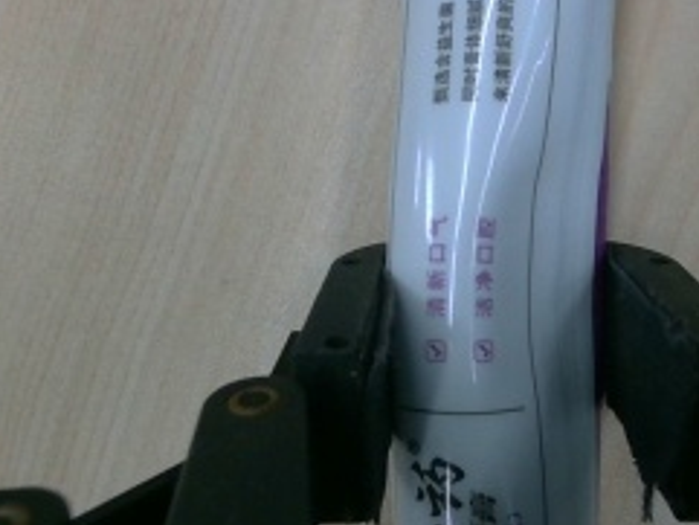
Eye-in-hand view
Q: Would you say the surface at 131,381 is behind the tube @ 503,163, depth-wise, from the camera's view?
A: yes
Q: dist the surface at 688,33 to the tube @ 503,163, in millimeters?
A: 60 mm
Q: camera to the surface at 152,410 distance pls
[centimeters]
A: 12.8 cm
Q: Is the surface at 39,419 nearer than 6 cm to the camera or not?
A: no
